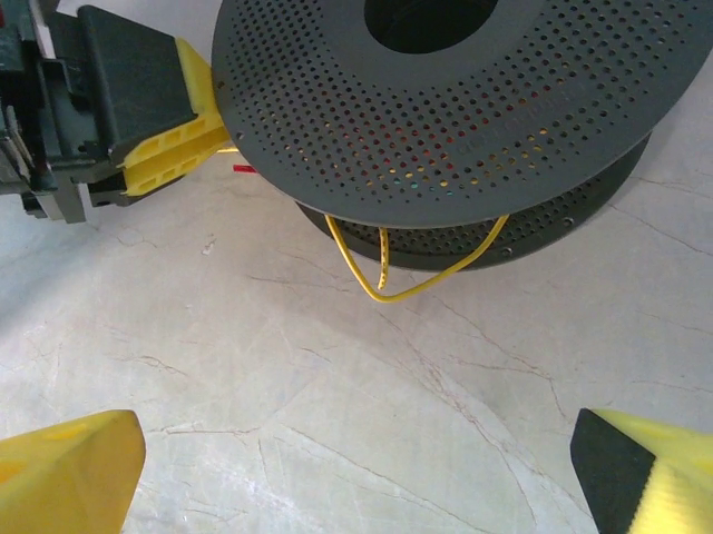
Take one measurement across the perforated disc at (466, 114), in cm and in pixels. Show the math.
Physical size ≈ 16.2 cm
Opposite edges: (222, 114), (663, 114)
Size in pixels = 663 − 222 = 441 px
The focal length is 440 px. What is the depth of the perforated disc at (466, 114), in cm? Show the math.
Distance from the camera = focal length × physical size / size in pixels = 440 × 16.2 / 441 = 16.2 cm
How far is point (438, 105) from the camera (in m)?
0.158
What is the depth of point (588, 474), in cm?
8.8
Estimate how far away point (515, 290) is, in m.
0.199
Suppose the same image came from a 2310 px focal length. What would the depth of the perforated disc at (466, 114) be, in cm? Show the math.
Distance from the camera = focal length × physical size / size in pixels = 2310 × 16.2 / 441 = 84.9 cm
